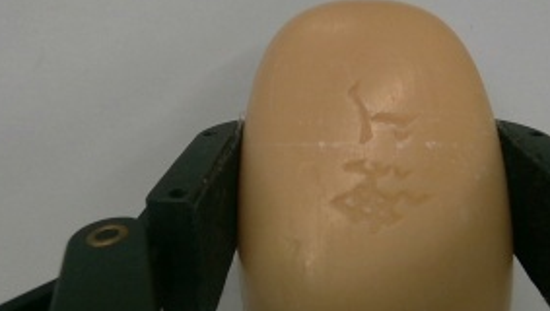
Input: Point to the peach-orange soap bar.
Output: (374, 185)
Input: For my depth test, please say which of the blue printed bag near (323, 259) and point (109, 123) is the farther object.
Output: not in this picture
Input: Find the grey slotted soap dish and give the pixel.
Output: grey slotted soap dish not found
